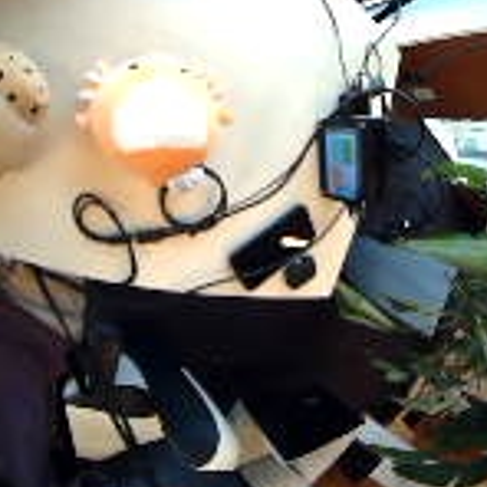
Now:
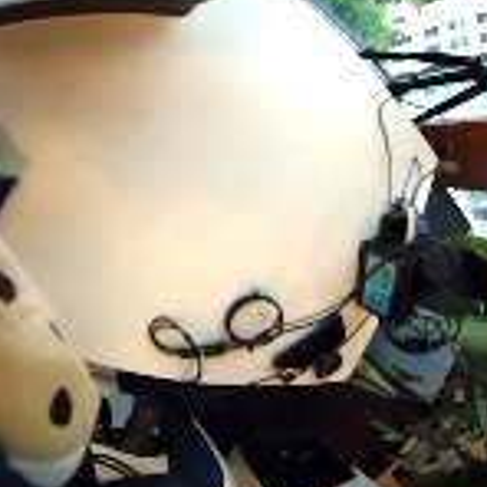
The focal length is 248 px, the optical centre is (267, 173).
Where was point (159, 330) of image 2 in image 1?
[85, 211]
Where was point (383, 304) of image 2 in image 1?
[350, 187]
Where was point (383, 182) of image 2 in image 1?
[335, 61]
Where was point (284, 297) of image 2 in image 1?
[228, 175]
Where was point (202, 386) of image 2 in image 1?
[144, 290]
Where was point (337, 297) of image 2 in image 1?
[295, 181]
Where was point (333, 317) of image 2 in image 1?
[296, 208]
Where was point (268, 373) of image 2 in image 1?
[223, 275]
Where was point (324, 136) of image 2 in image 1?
[258, 5]
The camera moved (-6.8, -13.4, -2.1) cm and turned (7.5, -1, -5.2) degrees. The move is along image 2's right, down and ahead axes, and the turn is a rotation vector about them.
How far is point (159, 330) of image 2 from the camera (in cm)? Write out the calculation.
Match in image 1: (85, 211)
Lens distortion: too large to triangulate
Depth by eye ≈ 24.0 cm
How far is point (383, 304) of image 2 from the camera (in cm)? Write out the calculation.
Match in image 1: (350, 187)
Lens distortion: too large to triangulate
Depth by eye ≈ 32.9 cm
